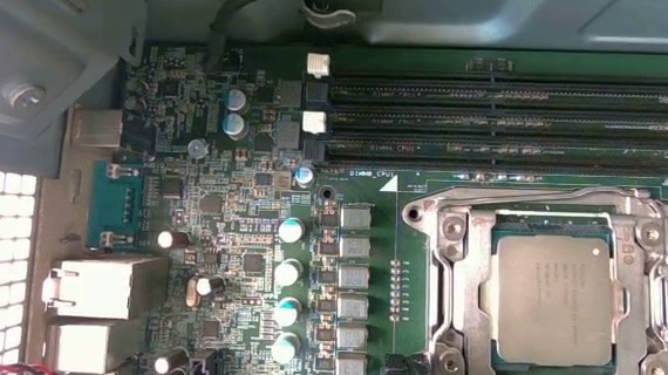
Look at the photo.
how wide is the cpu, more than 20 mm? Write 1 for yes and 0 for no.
1
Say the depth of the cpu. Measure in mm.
157
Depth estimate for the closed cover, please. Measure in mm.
160
